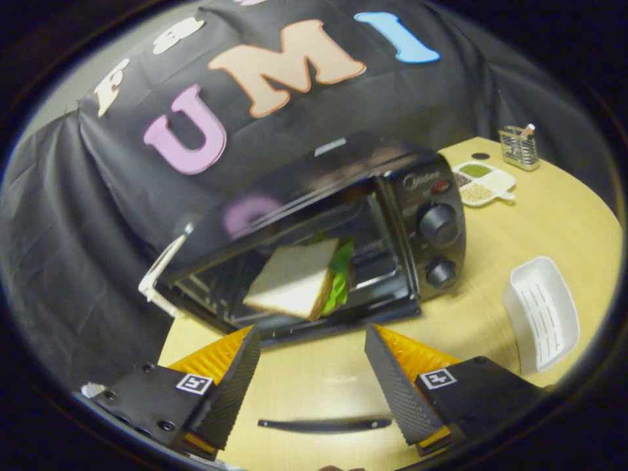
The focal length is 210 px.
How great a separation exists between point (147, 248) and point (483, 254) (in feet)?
3.467

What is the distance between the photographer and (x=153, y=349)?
496 millimetres

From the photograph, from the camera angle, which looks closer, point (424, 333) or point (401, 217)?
point (401, 217)

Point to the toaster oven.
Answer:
(348,223)

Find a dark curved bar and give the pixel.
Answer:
(326, 424)

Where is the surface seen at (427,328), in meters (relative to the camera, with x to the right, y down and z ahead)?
(0.133, 0.123, 0.202)

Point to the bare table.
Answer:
(544, 223)

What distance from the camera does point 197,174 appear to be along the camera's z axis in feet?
2.149

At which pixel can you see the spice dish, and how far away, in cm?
(482, 184), 34.4 cm

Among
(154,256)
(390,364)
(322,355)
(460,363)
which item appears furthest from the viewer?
(154,256)

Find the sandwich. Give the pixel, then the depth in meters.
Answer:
(303, 279), 0.211 meters

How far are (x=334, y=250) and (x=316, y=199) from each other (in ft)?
0.332

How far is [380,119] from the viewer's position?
20.85 inches

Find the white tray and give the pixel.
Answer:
[542, 322]

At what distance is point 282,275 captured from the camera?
23.0 cm

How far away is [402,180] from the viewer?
0.134 m

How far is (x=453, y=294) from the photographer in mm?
218

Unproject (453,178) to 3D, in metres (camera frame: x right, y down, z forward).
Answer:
(0.105, -0.051, 0.133)

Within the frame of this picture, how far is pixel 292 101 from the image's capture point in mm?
497

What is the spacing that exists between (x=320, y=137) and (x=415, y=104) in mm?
328

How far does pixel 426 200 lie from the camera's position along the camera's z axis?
0.144 m

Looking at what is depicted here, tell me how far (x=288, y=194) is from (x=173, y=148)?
68.7 cm

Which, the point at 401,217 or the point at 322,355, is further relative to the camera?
the point at 322,355
